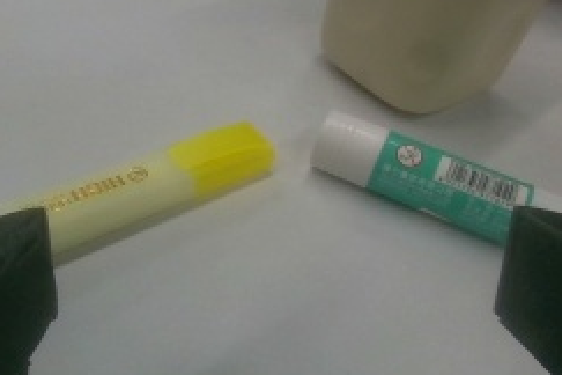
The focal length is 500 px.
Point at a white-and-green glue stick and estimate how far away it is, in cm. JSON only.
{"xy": [426, 172], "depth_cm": 19.2}
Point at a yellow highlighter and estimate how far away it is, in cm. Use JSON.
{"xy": [130, 190], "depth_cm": 18.2}
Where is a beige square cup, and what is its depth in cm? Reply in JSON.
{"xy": [431, 12], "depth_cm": 20.9}
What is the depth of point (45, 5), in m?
0.294
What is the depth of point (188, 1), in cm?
31.6
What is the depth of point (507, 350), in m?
0.167
